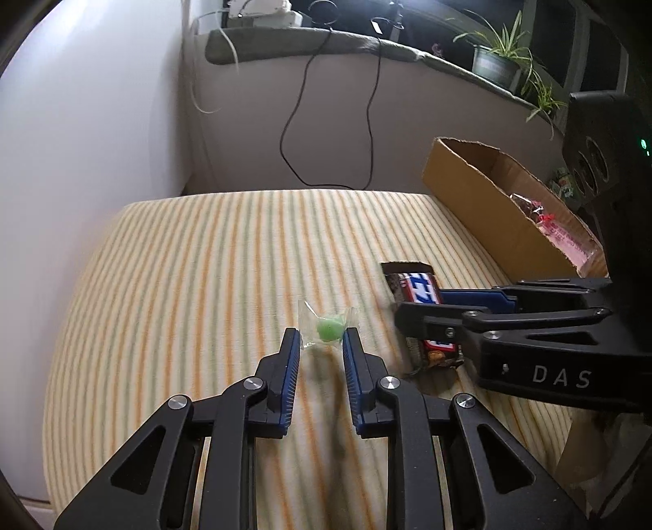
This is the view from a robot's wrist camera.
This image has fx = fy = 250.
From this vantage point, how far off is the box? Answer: Roughly 19.5 centimeters.
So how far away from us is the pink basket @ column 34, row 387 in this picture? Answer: Not in frame.
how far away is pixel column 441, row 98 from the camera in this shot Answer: Roughly 41.6 centimeters.
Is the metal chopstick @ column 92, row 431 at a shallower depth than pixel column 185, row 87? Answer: Not in this picture.
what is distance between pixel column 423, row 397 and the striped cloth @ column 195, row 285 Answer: Roughly 14.1 centimeters.
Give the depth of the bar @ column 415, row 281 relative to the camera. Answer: Roughly 14.5 centimeters.
